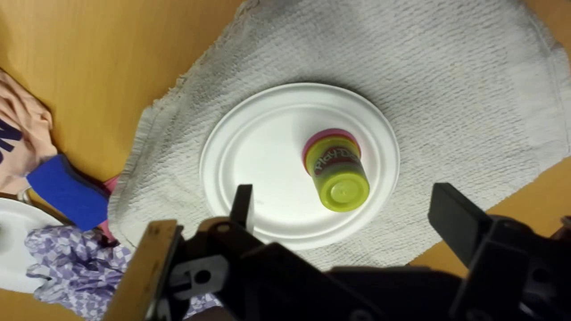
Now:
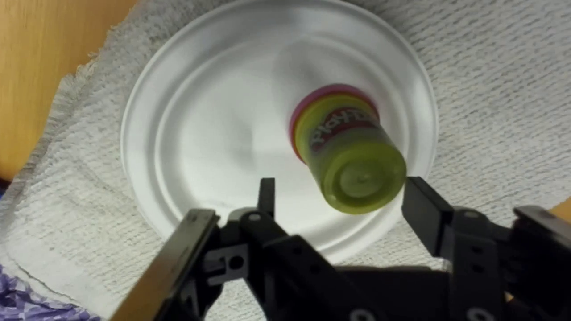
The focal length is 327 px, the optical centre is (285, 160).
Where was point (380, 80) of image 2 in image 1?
[360, 127]
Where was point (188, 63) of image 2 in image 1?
[242, 120]
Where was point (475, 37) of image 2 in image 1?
[422, 100]
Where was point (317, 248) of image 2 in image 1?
[320, 232]
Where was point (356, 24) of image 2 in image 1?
[343, 97]
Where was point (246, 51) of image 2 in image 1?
[276, 112]
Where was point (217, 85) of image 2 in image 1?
[257, 130]
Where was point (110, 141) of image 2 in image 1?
[192, 163]
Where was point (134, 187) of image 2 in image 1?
[205, 191]
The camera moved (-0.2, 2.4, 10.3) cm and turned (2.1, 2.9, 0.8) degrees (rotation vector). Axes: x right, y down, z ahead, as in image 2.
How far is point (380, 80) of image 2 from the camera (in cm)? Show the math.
Same point in image 1: (360, 127)
Lens distortion: small
With the camera's turn undone = (360, 127) rotated by (-2.1, -2.9, -0.8) degrees = (342, 138)
Shift in y = 138 - 80 = 58 px
Pixels from centre = 138 - 160 = -22 px
Depth = (focal length * move down - pixels from centre * move ahead) / shift = (327 * 2.4 - (-22) * 10.3) / 58 = (784.8 - (-226.6)) / 58 = 1011.4 / 58 = 17.4 cm
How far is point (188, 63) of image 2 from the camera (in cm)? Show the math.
Same point in image 1: (242, 120)
Lens distortion: small
With the camera's turn undone = (242, 120) rotated by (-2.1, -2.9, -0.8) degrees = (225, 133)
Shift in y = 133 - 63 = 70 px
Pixels from centre = 133 - 160 = -27 px
Depth = (focal length * move down - pixels from centre * move ahead) / shift = (327 * 2.4 - (-27) * 10.3) / 70 = (784.8 - (-278.1)) / 70 = 1062.9 / 70 = 15.2 cm
